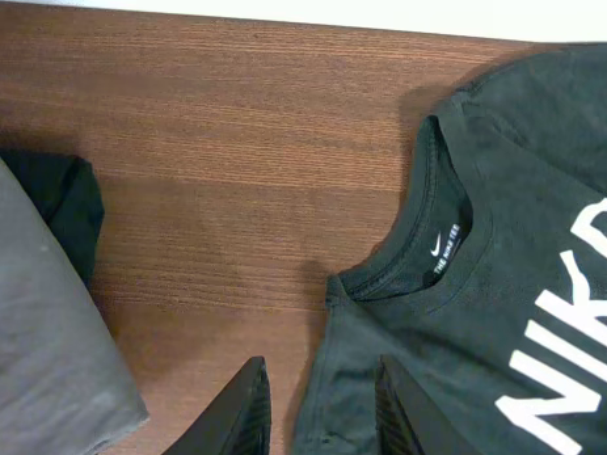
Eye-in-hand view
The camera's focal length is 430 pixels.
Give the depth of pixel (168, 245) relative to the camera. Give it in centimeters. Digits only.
35.6
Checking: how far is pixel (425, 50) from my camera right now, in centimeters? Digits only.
37.5
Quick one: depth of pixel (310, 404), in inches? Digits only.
13.5
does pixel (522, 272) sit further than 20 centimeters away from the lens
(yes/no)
Yes
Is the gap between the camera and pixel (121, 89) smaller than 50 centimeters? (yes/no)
Yes
